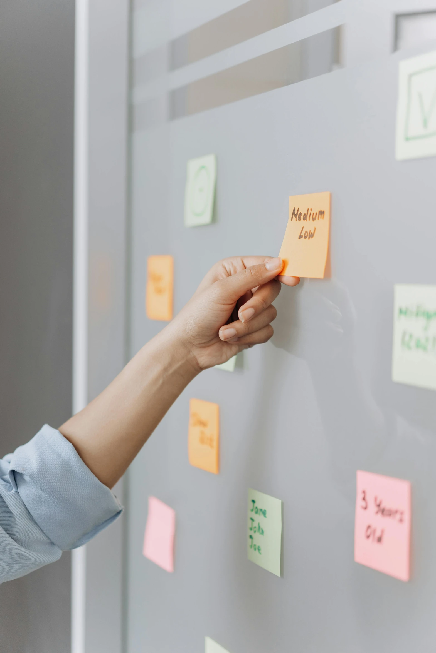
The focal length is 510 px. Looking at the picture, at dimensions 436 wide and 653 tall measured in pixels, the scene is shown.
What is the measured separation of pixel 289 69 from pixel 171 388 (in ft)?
1.31

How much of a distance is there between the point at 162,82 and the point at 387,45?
0.45 m

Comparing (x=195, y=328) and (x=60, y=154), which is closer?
(x=195, y=328)

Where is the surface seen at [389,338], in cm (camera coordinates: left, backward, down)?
(-16, -49, 1)

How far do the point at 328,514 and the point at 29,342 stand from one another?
0.65 meters

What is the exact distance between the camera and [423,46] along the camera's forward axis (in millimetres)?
441

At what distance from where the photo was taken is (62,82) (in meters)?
0.96

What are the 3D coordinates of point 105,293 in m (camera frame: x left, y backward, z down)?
(0.21, -0.97, -0.06)

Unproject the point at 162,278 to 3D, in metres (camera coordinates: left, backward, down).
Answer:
(0.09, -0.84, -0.08)

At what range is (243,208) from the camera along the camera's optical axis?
66 cm

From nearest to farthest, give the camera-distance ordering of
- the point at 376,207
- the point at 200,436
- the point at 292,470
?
1. the point at 376,207
2. the point at 292,470
3. the point at 200,436

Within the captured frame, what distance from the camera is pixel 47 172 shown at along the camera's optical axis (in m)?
0.95

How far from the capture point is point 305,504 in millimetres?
582

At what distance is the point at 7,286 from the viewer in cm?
94

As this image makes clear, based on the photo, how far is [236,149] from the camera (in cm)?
66

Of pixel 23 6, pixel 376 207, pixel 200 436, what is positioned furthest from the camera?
pixel 23 6

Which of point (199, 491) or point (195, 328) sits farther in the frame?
point (199, 491)

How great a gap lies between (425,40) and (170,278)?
0.48m

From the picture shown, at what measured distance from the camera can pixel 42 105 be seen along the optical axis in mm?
936

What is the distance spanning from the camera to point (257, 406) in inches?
25.7

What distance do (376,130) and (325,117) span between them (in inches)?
2.8

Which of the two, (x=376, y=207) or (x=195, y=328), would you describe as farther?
(x=195, y=328)

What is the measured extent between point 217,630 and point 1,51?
3.23 feet
